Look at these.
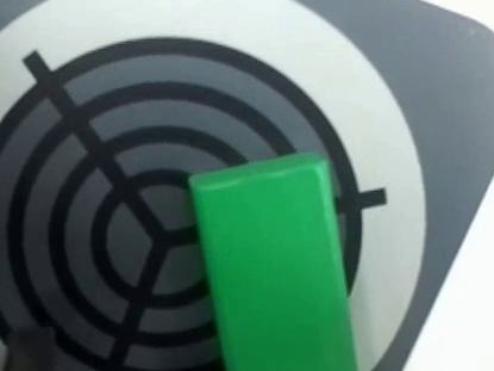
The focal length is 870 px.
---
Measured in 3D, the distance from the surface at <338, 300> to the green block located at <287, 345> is 0.6 inches.
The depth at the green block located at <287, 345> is 7.5 inches.
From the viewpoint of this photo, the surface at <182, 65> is 7.6 inches away.
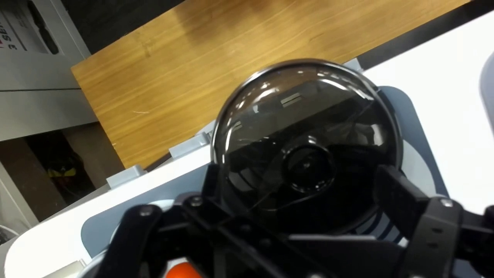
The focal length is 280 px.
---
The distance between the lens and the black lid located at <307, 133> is 6.8 inches.
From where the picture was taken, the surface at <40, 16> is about 38.4 inches away.
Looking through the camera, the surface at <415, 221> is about 4.9 inches away.
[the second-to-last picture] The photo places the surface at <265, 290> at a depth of 7.4 inches.
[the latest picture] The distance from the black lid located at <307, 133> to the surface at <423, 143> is 3.0 inches.
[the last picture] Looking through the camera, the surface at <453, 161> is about 7.2 inches away.
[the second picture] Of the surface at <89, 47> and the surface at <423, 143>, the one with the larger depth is the surface at <89, 47>.
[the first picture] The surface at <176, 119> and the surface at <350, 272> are 2.1 inches apart.
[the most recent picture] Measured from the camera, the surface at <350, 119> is 6.7 inches away.
